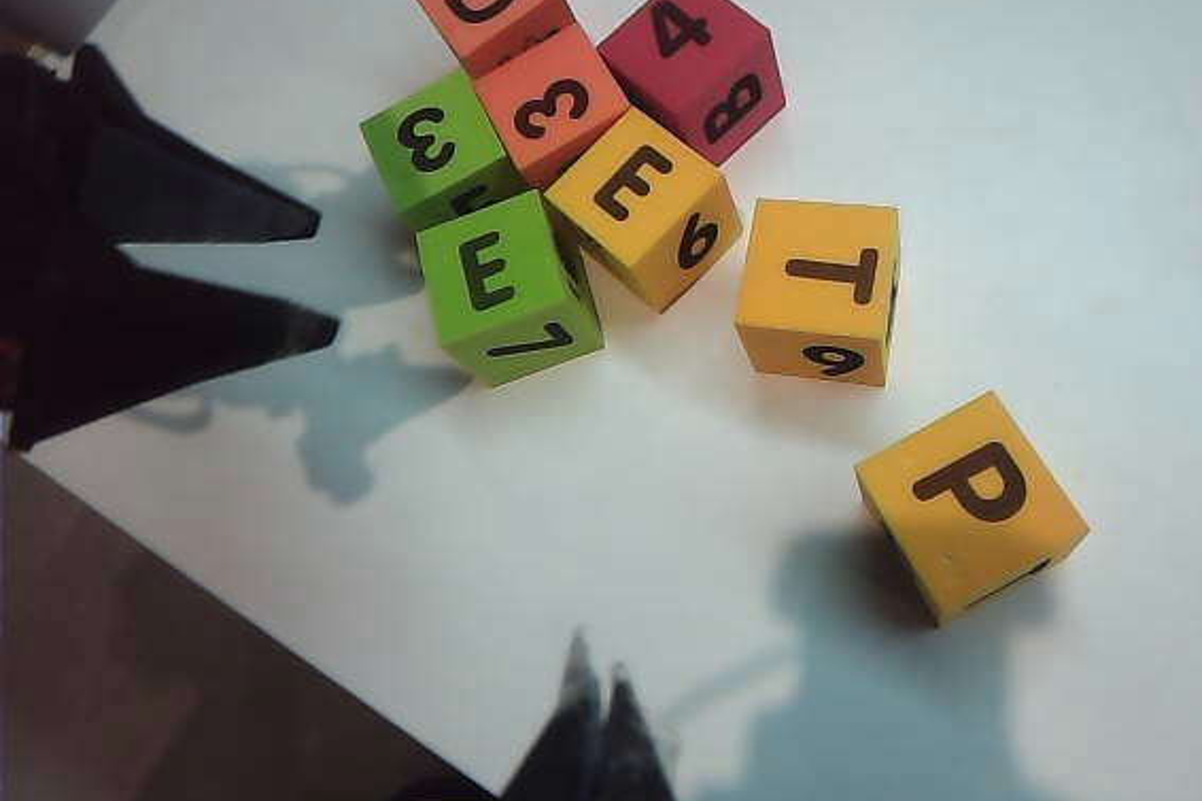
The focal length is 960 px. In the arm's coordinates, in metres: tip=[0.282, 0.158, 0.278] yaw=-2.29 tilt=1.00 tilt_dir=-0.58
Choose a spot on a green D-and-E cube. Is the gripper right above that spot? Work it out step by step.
Green D-and-E cube: pixel (512, 300)
Spot straight below the gripper: (830, 763)
Offset right in the picture ~ -0.105 m
Offset up in the picture ~ 0.152 m
Picture right, in the arm's axes = (cos(yaw), sin(yaw)) = (cos(-2.29), sin(-2.29)) = (-0.659, -0.752)
Picture up, in the arm's axes = (-sin(yaw), cos(yaw)) = (0.752, -0.659)
Move = offset right * picture right + offset up * picture up = -0.105 * (-0.659, -0.752) + 0.152 * (0.752, -0.659) = (0.183, -0.021) m
Goal = tip + move = (0.282, 0.158) + (0.183, -0.021) = (0.465, 0.137) m
Distance to move = sqrt(0.183**2 + (-0.021)**2) = 0.184 m
Lined up (within 0.02 m)? 0.184 >= 0.02, so no
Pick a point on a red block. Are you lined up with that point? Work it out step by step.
Red block: pixel (691, 56)
Spot straight below the gripper: (830, 763)
Offset right in the picture ~ -0.038 m
Offset up in the picture ~ 0.248 m
Picture right, in the arm's axes = (cos(yaw), sin(yaw)) = (cos(-2.29), sin(-2.29)) = (-0.659, -0.752)
Picture up, in the arm's axes = (-sin(yaw), cos(yaw)) = (0.752, -0.659)
Move = offset right * picture right + offset up * picture up = -0.038 * (-0.659, -0.752) + 0.248 * (0.752, -0.659) = (0.212, -0.135) m
Goal = tip + move = (0.282, 0.158) + (0.212, -0.135) = (0.494, 0.023) m
Distance to move = sqrt(0.212**2 + (-0.135)**2) = 0.251 m
Lined up (within 0.02 m)? 0.251 >= 0.02, so no
